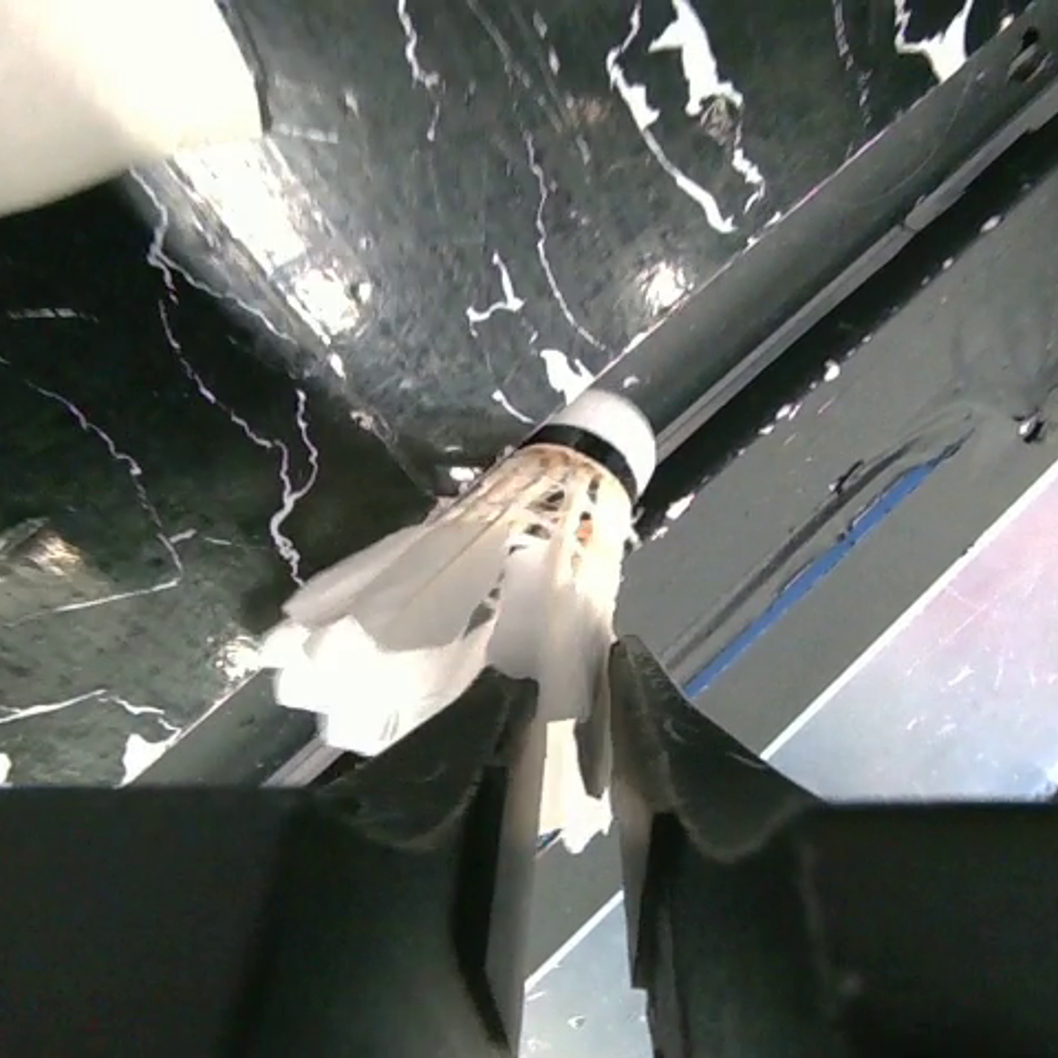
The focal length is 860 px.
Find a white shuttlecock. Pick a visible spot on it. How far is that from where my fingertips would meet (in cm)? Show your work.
Where the fingertips would meet: at (576, 648), depth: about 14.9 cm
White shuttlecock: at (503, 583), depth: about 13.9 cm
Ahead = object depth - fingertip depth = 13.9 - 14.9 = -1.0 cm
Right of the fingertips: about -1.2 cm
Down from the fingertips: about -1.2 cm
Distance = sqrt(ahead^2 + right^2 + down^2) = sqrt((-1.0)^2 + (-1.2)^2 + (-1.2)^2) = 2.0 cm
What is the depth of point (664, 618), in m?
0.215
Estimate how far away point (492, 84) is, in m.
0.124
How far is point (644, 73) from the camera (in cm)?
13.8
